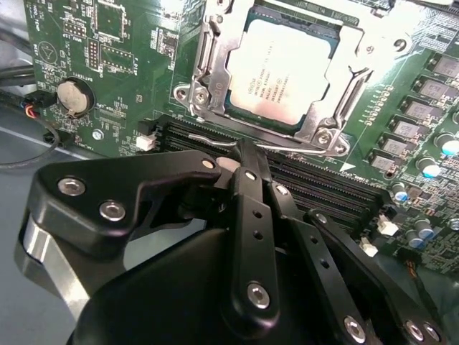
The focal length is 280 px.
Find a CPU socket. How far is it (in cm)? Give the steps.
Pixel: (281, 80)
Opposite edges: (200, 32), (362, 92)
Apparent size = √((362 − 200)² + (92 − 32)²) = 173 px
Actual size ≈ 8.4 cm
Depth = focal length × actual size / apparent size = 280 × 8.4 / 173 = 13.6 cm
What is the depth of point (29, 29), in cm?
16.3
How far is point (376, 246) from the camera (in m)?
0.169
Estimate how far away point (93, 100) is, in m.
0.178
